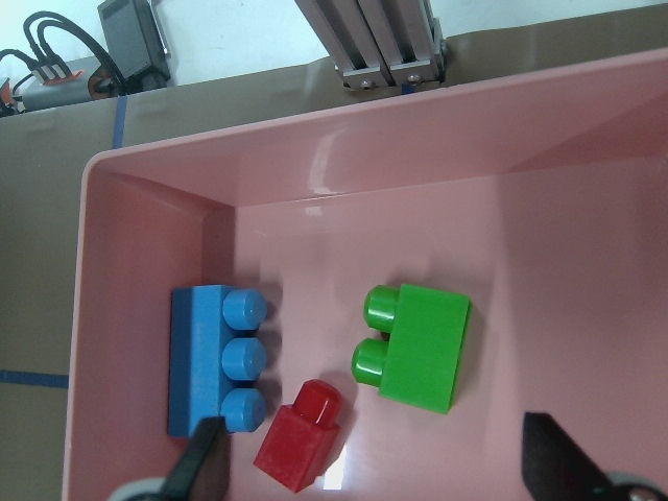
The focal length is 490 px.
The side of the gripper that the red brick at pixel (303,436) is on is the left.
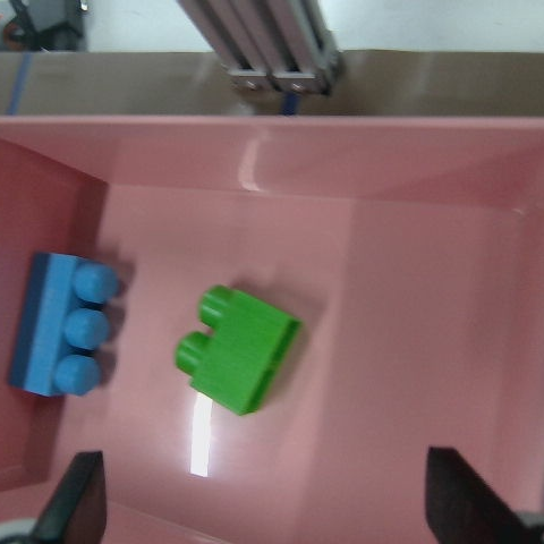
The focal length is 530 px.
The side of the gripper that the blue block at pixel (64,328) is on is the left.
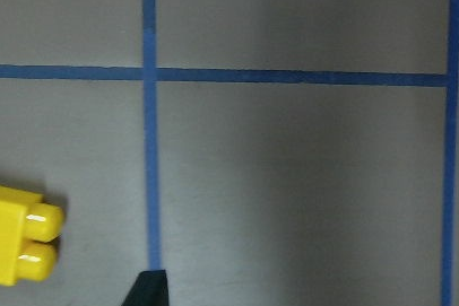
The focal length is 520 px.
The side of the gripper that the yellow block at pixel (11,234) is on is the left.
